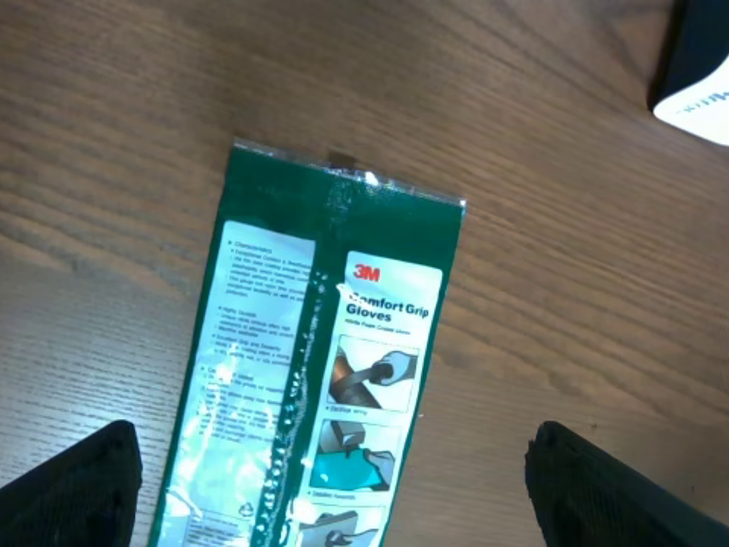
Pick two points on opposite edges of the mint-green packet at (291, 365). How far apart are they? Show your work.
Real size ≈ 13.4 cm
Opposite edges: (193, 342), (419, 395)
Size in pixels = √((419 - 193)² + (395 - 342)²) = 232 px
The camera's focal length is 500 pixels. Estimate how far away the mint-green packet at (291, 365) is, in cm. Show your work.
Depth = focal length · real size / size in pixels = 500 · 13.4 / 232 = 28.9 cm
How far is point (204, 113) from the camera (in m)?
0.266
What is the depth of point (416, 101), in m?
0.295
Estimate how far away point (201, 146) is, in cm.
26.7
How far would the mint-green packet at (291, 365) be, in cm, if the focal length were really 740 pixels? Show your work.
Depth = focal length · real size / size in pixels = 740 · 13.4 / 232 = 42.7 cm
